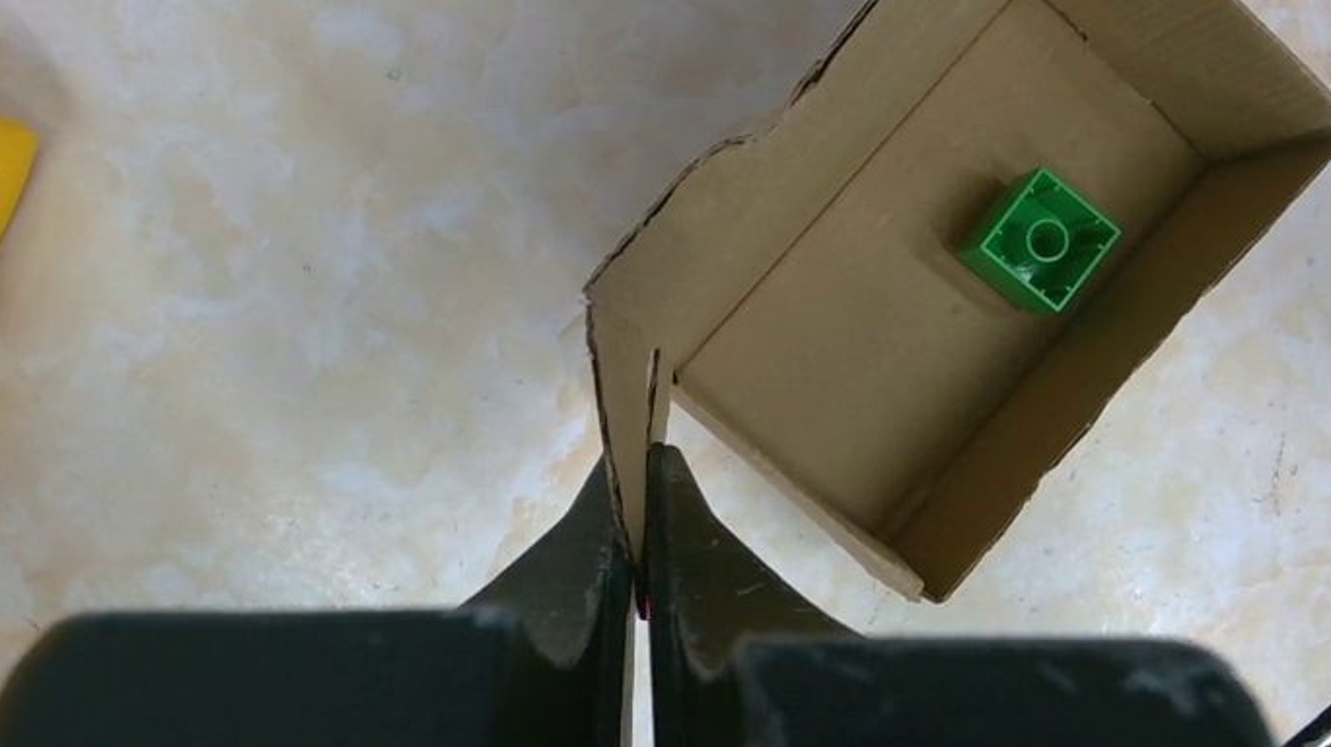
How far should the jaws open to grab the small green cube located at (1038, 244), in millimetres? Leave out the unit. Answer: 38
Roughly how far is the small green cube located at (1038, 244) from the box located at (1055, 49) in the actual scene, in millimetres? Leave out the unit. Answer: 65
